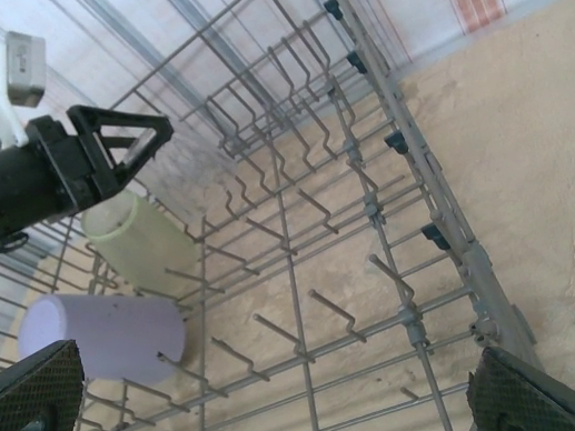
> Depth of the surface at [132, 328] from the viewer? (Unit: millimetres)
Approximately 384 mm
> whether the surface at [345, 143] is farther from the viewer than the surface at [356, 302]
Return a boolean.
True
> When you look at this picture and think about how far things are from the camera, which would you say is nearer, the surface at [422, 334] or the surface at [45, 3]?
The surface at [422, 334]
> Checking: how far is the surface at [356, 302] from the surface at [339, 40]? (Unit: millimetres)
Approximately 310 mm
> The surface at [339, 40] — depth? (Unit: millimetres)
Approximately 513 mm
> the camera and the surface at [298, 9] less than 200 mm apart? Return a boolean.
False
> The surface at [345, 143] is how far from the surface at [422, 334]? (Unit: millimetres)
Approximately 214 mm
